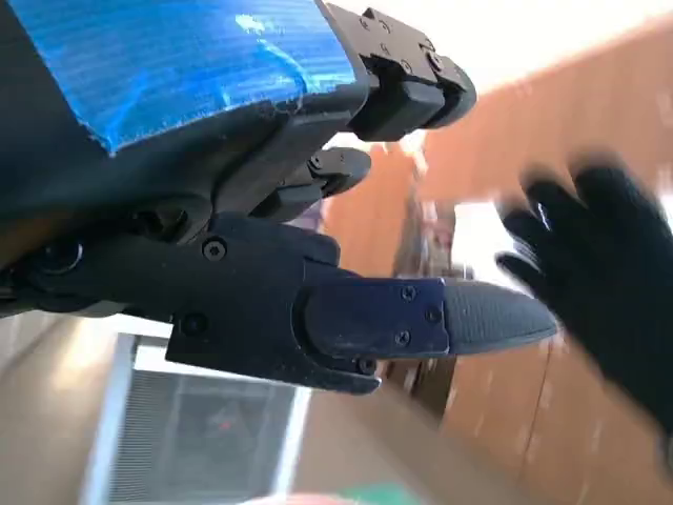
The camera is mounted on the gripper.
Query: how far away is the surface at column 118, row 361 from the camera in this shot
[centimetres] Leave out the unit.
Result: 106.7
